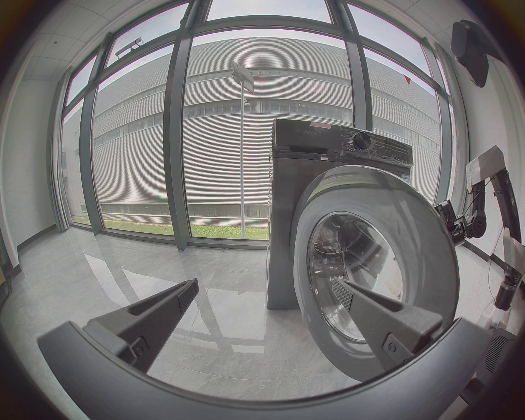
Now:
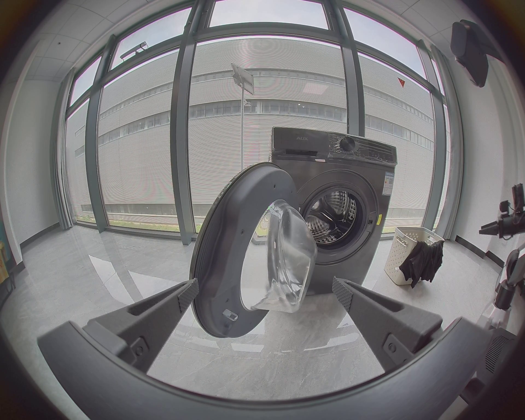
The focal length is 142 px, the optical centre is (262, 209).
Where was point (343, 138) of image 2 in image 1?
[358, 133]
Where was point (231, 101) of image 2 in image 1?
[230, 100]
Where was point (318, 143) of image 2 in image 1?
[329, 139]
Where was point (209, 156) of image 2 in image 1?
[206, 156]
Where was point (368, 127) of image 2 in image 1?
[373, 127]
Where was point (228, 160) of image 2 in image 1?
[226, 160]
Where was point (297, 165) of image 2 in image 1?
[304, 165]
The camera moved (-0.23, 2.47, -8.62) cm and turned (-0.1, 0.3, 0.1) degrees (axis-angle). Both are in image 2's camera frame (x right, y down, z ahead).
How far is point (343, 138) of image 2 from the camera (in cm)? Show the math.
Same point in image 1: (358, 133)
Lens distortion: too large to triangulate
Depth by eye ≈ 46.8 cm
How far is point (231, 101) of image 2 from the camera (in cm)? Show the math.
Same point in image 1: (230, 100)
Lens distortion: too large to triangulate
Depth by eye ≈ 100.2 cm
